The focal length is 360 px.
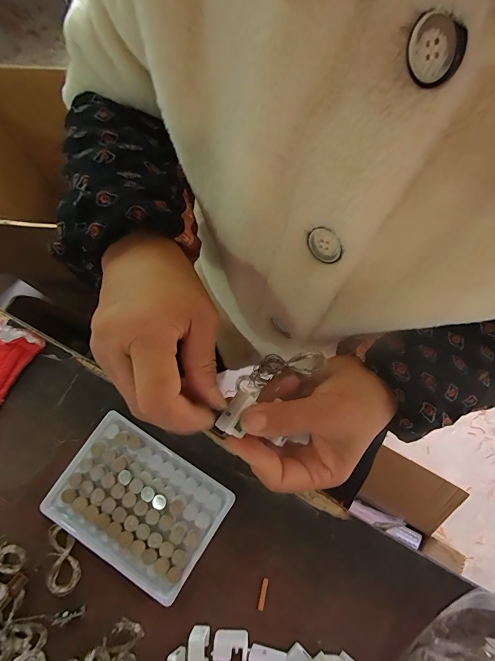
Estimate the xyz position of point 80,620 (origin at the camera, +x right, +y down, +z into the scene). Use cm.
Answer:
(-12.9, 22.5, 27.5)

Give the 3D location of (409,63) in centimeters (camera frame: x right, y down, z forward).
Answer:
(6.8, -11.1, 15.2)

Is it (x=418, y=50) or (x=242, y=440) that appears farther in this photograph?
(x=242, y=440)

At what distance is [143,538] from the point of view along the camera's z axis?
279 millimetres

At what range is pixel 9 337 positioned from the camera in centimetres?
33.7

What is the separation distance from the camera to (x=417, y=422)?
0.778 feet

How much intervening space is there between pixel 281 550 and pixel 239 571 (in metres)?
0.037

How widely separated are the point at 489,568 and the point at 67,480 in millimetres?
1081

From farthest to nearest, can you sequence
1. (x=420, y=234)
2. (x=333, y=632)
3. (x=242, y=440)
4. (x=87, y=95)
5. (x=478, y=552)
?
(x=478, y=552) → (x=87, y=95) → (x=333, y=632) → (x=242, y=440) → (x=420, y=234)

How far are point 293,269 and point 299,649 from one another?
28.6 cm

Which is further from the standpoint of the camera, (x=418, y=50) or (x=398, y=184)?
(x=398, y=184)

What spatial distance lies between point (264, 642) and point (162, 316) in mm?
265

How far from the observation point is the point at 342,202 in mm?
191

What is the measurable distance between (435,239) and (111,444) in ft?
0.942

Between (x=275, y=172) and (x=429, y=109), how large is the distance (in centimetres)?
7.9

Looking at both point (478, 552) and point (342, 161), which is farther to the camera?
point (478, 552)

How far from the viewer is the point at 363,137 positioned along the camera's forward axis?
170mm

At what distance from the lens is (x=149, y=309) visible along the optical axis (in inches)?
7.55

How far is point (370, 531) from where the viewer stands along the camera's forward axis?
11.36 inches

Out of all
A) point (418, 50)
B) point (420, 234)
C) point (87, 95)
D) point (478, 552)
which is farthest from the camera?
point (478, 552)

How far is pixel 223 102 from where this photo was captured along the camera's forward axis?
0.202m

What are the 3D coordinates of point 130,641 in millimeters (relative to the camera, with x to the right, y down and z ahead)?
(-89, 238, 270)

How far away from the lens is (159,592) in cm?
27.2
